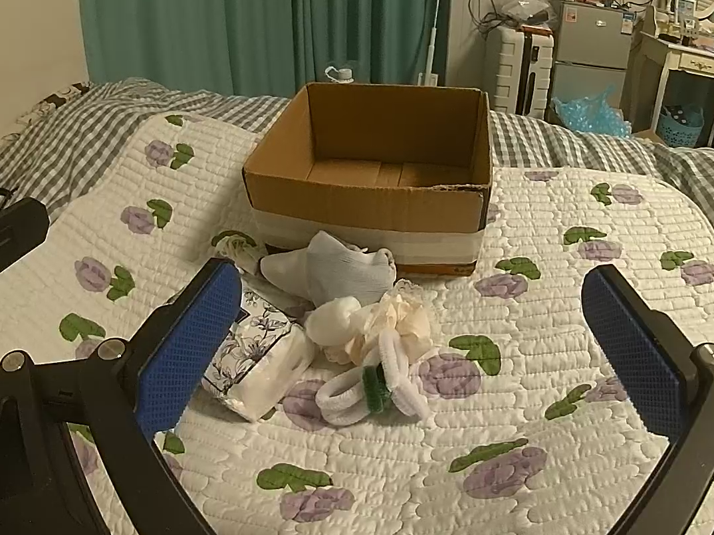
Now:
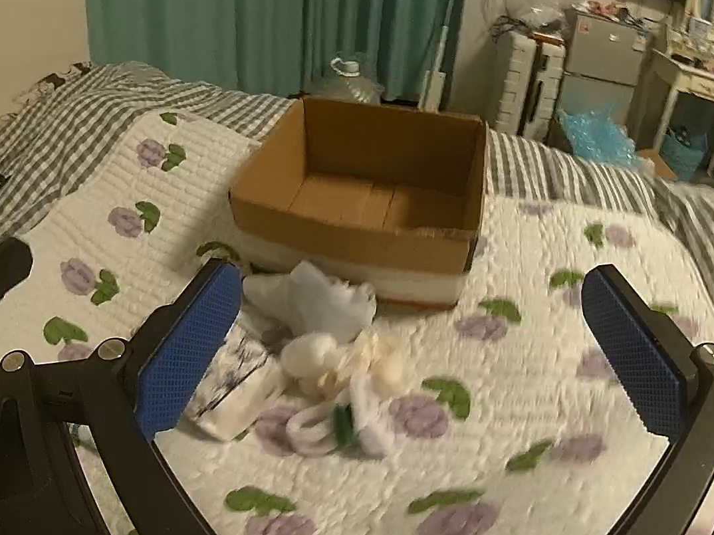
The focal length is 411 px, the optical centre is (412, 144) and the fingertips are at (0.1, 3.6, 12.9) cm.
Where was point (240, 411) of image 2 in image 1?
[266, 386]
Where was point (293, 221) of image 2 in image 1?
[310, 191]
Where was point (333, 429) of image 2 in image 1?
[364, 395]
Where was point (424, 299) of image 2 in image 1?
[443, 261]
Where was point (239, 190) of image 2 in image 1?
[252, 169]
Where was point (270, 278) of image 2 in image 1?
[286, 255]
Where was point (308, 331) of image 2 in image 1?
[330, 298]
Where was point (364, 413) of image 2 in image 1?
[396, 372]
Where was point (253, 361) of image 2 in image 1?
[278, 330]
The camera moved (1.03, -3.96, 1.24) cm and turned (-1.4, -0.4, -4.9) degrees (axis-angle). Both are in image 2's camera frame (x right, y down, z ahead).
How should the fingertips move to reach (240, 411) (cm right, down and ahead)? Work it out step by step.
Match in image 1: (266, 386)
Lens distortion: too large to triangulate
Depth by eye ≈ 23.2 cm
Right of the camera ≈ -12.5 cm
Down from the camera ≈ 19.4 cm
From the fingertips = (right, down, depth) - fingertips = (-12.5, 19.4, 23.2) - (0.1, 3.6, 12.9) = (-12.6, 15.8, 10.3) cm
Between the fingers? no
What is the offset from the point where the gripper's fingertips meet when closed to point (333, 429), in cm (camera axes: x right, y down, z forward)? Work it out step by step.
Match in image 1: (364, 395)
Lens distortion: too large to triangulate
Depth by eye ≈ 23.2 cm
Right of the camera ≈ -5.5 cm
Down from the camera ≈ 19.9 cm
From the fingertips = (right, down, depth) - fingertips = (-5.5, 19.9, 23.2) - (0.1, 3.6, 12.9) = (-5.6, 16.3, 10.3) cm
Between the fingers? no
